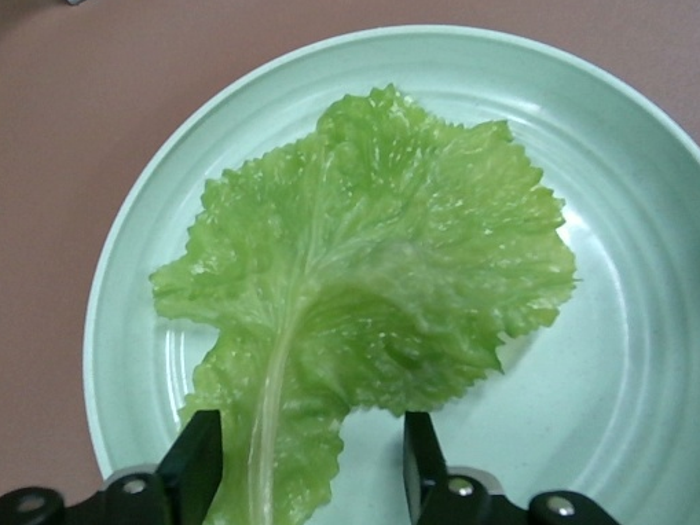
Please estimate how far the lettuce @ (361, 283) lies from point (55, 444). Use millimetres. -> ~123 millimetres
Which is further off, the lettuce @ (361, 283) or point (13, 81)? -> My answer is point (13, 81).
Which one is less deep in the scene, point (535, 37) or point (55, 444)? -> Looks like point (55, 444).
Is point (377, 467) farther from the camera than point (505, 73), or is it the other way around? -> Point (505, 73) is the more distant one.
